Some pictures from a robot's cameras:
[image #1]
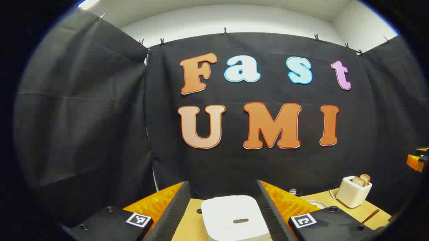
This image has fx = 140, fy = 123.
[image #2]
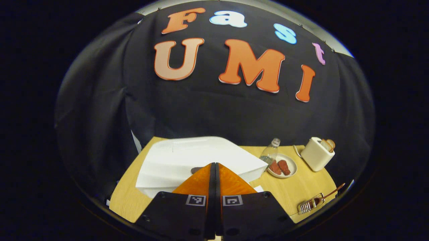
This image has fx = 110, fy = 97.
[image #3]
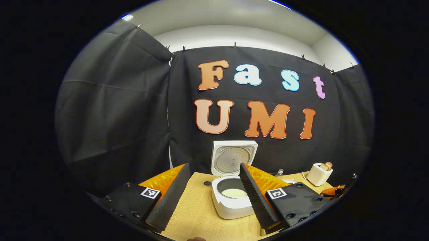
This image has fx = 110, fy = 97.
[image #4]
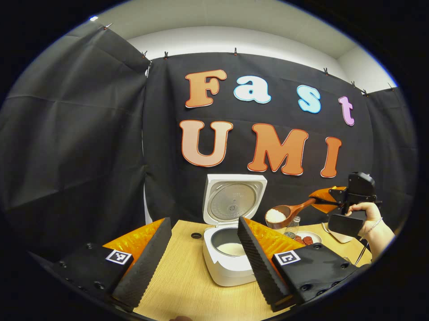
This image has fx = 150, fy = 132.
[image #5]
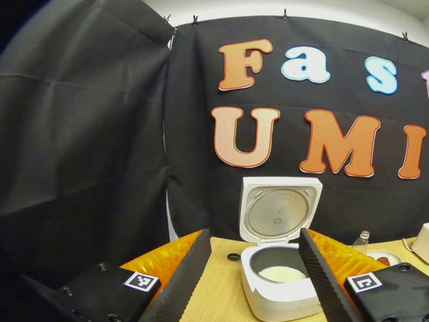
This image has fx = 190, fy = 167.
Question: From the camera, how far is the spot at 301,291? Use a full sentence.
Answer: The spot at 301,291 lies at roughly 10.1 in from the camera.

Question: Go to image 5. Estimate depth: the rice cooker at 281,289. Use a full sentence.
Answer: From the look of it, the rice cooker at 281,289 is 10.8 in from the camera.

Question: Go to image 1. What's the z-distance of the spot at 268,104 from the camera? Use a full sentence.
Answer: In camera coordinates, the spot at 268,104 has a depth of 31.9 in.

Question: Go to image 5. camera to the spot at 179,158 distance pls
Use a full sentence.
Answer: Measured from the camera, the spot at 179,158 is 40.4 in away.

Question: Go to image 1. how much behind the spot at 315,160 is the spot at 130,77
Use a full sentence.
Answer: The range offset of the spot at 130,77 beyond the spot at 315,160 is 6.0 in.

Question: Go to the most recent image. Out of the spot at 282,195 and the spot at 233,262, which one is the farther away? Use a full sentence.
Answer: Depth comparison of the spot at 282,195 and the spot at 233,262: the farther is the spot at 233,262.

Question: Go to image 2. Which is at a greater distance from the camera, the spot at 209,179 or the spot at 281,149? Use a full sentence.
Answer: Between the spot at 209,179 and the spot at 281,149, the object deeper in the scene is the spot at 281,149.

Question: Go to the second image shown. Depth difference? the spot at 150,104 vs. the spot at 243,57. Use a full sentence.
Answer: The spot at 150,104 is farther from the camera than the spot at 243,57 by 8.5 in.

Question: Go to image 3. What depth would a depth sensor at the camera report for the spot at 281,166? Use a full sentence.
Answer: From the lens, the spot at 281,166 is about 29.6 in away.

